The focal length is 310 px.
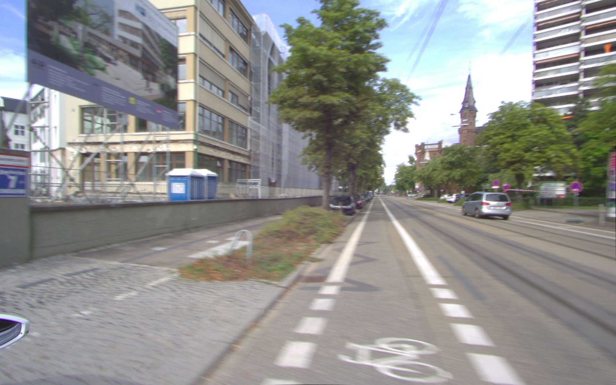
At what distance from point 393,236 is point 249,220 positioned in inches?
281

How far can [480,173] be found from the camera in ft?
186

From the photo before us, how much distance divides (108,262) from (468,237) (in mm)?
11034

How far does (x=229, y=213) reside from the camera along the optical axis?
13877 mm

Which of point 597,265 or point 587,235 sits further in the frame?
point 587,235

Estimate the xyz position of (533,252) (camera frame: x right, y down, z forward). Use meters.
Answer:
(6.10, 1.42, 8.53)

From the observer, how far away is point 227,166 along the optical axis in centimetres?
3309

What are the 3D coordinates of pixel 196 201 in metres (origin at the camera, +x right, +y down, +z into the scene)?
(-4.00, 0.11, 11.29)

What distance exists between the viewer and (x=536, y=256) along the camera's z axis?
26.1 ft

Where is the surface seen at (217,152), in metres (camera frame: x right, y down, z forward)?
(-8.89, -4.34, 30.75)

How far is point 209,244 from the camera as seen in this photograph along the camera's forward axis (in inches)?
348

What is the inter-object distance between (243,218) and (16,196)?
10139mm

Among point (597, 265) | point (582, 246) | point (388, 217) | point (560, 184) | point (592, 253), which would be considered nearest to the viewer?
point (597, 265)

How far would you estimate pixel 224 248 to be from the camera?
831 centimetres

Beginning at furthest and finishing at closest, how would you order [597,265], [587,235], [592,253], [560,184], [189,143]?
[560,184] > [189,143] > [587,235] > [592,253] > [597,265]

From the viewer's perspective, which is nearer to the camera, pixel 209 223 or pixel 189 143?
pixel 209 223

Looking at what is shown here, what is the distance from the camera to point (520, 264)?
695 cm

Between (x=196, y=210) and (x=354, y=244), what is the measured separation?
5733mm

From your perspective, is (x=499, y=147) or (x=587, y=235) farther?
(x=499, y=147)

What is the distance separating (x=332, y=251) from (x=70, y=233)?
6214 mm

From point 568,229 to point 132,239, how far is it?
19130 mm

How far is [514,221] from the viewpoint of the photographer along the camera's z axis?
2021 cm

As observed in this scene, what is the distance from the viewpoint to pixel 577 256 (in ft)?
26.2
